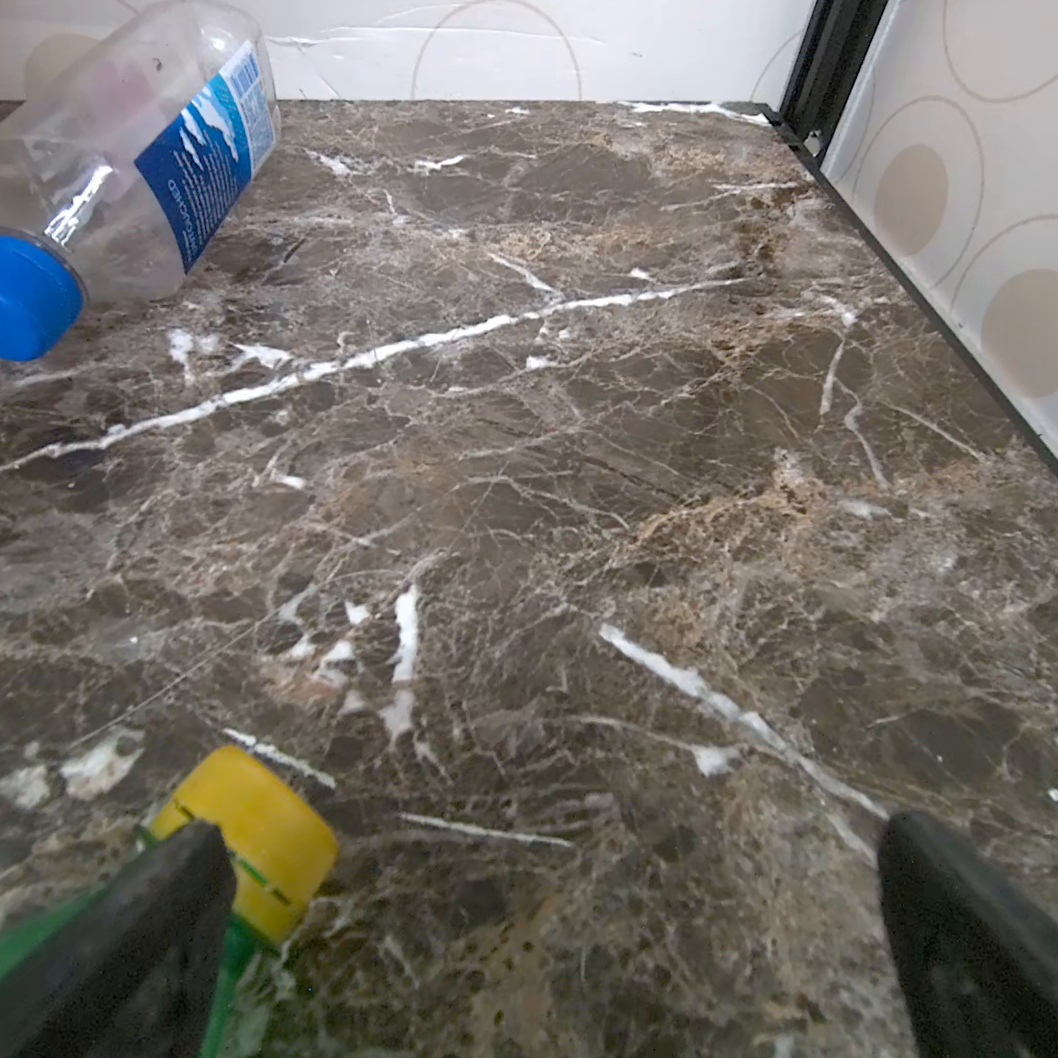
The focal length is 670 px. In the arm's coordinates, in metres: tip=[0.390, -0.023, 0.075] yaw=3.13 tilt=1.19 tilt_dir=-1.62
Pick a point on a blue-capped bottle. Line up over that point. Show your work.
Blue-capped bottle: at (119, 163)
Spot straight below the gripper: (522, 932)
Offset right in the image: about -0.133 m
Offset up in the image: about 0.181 m
Image right, in the arm's axes = (cos(yaw), sin(yaw)) = (cos(3.13), sin(3.13)) = (-1.000, 0.012)
Image up, in the arm's axes = (-sin(yaw), cos(yaw)) = (-0.012, -1.000)
Move = offset right * image right + offset up * image up = -0.133 * (-1.000, 0.012) + 0.181 * (-0.012, -1.000) = (0.131, -0.183) m
Target = tip + move = (0.390, -0.023) + (0.131, -0.183) = (0.521, -0.206) m
Length of the move = sqrt(0.131^2 + (-0.183)^2) = 0.225 m
Lined up before the move (within 0.02 m)? 0.225 >= 0.02, so no
